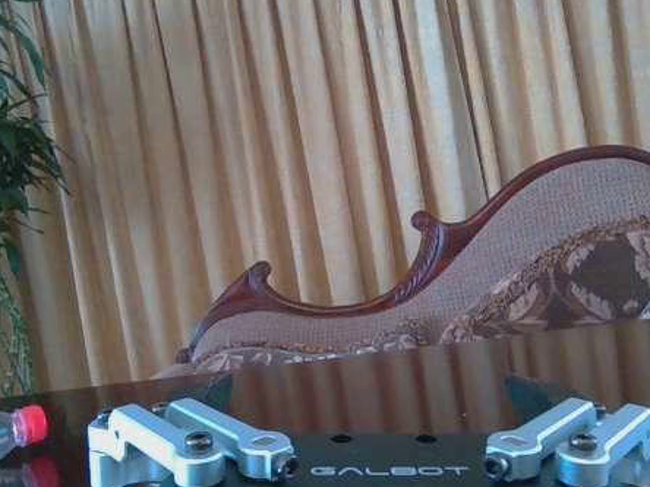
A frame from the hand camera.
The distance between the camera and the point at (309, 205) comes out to 2.47 meters.
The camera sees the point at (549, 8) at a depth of 2.23 meters.
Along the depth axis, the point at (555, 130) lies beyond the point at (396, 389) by 1.76 meters.
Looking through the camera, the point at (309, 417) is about 0.47 meters away.
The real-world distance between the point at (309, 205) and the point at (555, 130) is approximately 1.05 meters.
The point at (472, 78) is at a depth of 2.29 meters.
